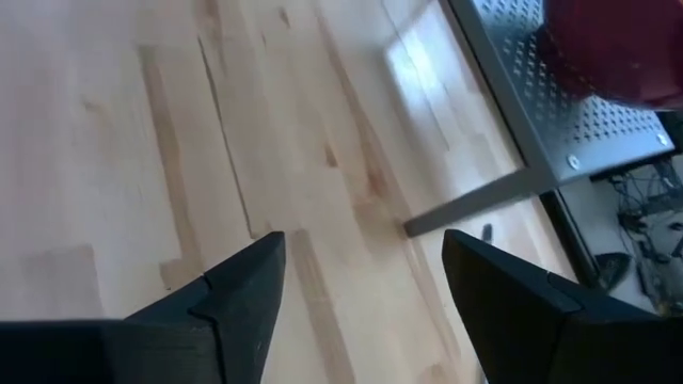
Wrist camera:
Operator: Looking at this photo, what's the depth of the spot at pixel (x=147, y=171)? Tell me briefly.
Robot: About 218 millimeters.
Operator: Estimate depth: the spot at pixel (x=342, y=270). Tell me briefly.
Robot: Roughly 259 millimeters.
Operator: How far away does the spot at pixel (x=154, y=210) sit from the point where this was shot? Tell me briefly.
Robot: 211 millimeters.
Operator: I want the depth gap: how far behind the spot at pixel (x=577, y=172) is the spot at pixel (x=534, y=258)? Answer in a sentence.
Robot: It's 173 millimeters farther away.
